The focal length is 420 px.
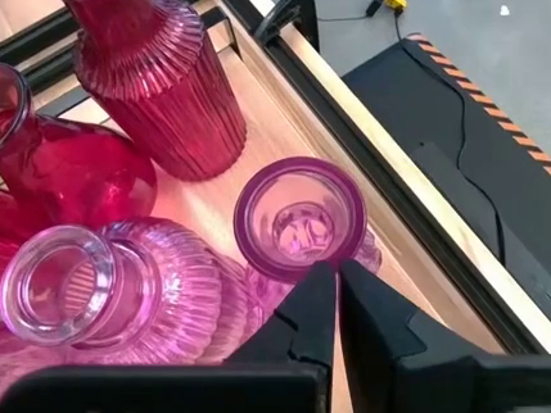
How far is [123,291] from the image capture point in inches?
4.25

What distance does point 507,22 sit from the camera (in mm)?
1398

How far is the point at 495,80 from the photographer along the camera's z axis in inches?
52.51

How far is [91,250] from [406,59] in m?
1.477

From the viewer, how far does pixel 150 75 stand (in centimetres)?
16.9

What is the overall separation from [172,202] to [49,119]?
0.266 ft

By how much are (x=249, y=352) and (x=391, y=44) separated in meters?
1.552

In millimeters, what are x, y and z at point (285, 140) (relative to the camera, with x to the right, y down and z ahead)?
(7, -40, 251)

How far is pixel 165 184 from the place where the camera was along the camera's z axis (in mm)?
250

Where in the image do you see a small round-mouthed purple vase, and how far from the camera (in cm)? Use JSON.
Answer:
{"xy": [302, 221], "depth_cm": 12.2}

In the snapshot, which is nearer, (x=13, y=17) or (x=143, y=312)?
(x=143, y=312)

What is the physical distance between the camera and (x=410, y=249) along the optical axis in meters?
0.361

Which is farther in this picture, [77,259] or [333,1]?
[333,1]

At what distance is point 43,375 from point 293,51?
0.438m

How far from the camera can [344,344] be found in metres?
0.089

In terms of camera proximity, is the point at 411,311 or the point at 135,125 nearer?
the point at 411,311

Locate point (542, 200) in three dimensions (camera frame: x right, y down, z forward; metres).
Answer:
(0.785, -0.017, 1.181)

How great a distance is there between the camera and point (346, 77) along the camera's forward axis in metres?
1.408
